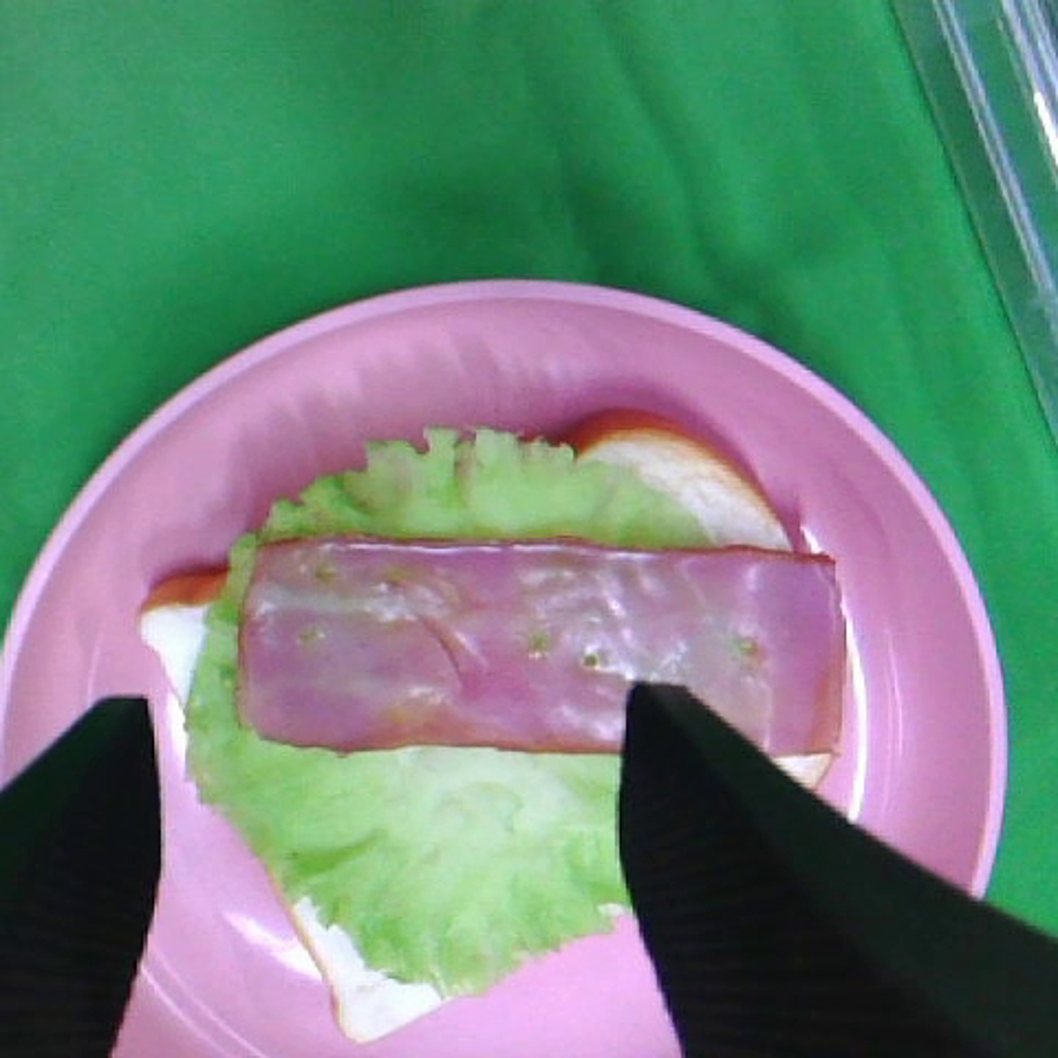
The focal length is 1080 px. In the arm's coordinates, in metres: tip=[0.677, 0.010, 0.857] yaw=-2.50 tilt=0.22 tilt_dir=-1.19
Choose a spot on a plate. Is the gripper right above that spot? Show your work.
Plate: at (512, 353)
Spot straight below the gripper: (346, 566)
Error right in the image ≈ 0.035 m
Error up in the image ≈ 0.042 m
Image right, in the arm's axes = (cos(yaw), sin(yaw)) = (cos(-2.50), sin(-2.50)) = (-0.801, -0.598)
Image up, in the arm's axes = (-sin(yaw), cos(yaw)) = (0.598, -0.801)
Move = error right × image right + error up × image up = 0.035 × (-0.801, -0.598) + 0.042 × (0.598, -0.801) = (-0.003, -0.055) m
New position = tip + move = (0.677, 0.010) + (-0.003, -0.055) = (0.674, -0.045) m
Distance to move = √((-0.003)² + (-0.055)²) = 0.055 m
Lined up (within 0.02 m)? 0.055 ≥ 0.02, so no
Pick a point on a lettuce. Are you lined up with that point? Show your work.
Lettuce: at (459, 860)
Spot straight below the gripper: (346, 566)
Error right in the image ≈ 0.025 m
Error up in the image ≈ -0.064 m
Image right, in the arm's axes = (cos(yaw), sin(yaw)) = (cos(-2.50), sin(-2.50)) = (-0.801, -0.598)
Image up, in the arm's axes = (-sin(yaw), cos(yaw)) = (0.598, -0.801)
Move = error right × image right + error up × image up = 0.025 × (-0.801, -0.598) + (-0.064) × (0.598, -0.801) = (-0.058, 0.036) m
New position = tip + move = (0.677, 0.010) + (-0.058, 0.036) = (0.619, 0.046) m
Distance to move = √((-0.058)² + 0.036²) = 0.068 m
Lined up (within 0.02 m)? 0.068 ≥ 0.02, so no
